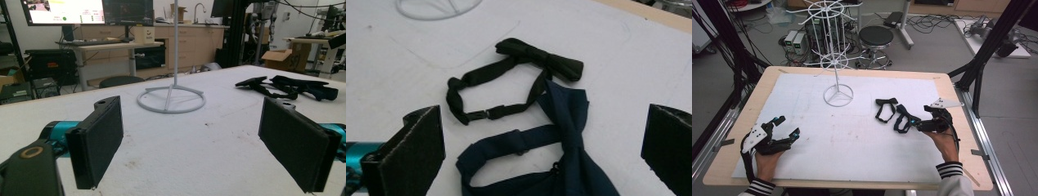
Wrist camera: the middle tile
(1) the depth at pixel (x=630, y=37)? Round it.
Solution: Approx. 12 inches
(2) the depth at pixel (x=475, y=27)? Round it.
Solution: Approx. 13 inches
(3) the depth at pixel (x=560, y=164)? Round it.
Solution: Approx. 7 inches
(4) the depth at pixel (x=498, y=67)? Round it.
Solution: Approx. 10 inches
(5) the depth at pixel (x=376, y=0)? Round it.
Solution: Approx. 15 inches
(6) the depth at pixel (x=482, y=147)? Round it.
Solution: Approx. 7 inches
